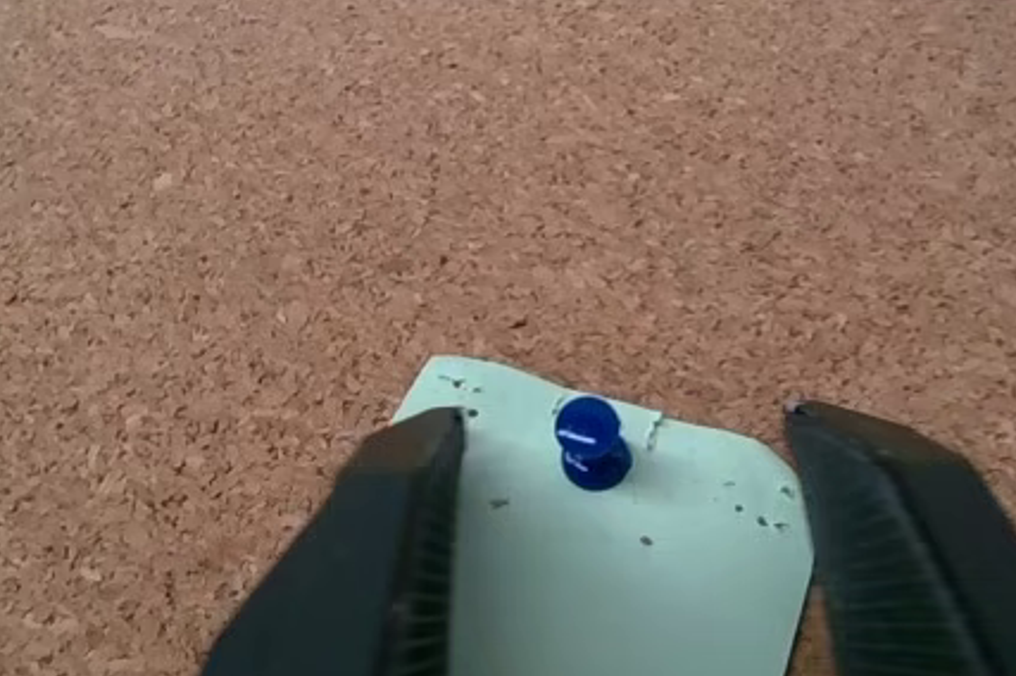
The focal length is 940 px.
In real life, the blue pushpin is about 1.1 centimeters long.
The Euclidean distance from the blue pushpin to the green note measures 2.5 centimeters.
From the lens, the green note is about 9.5 centimeters away.
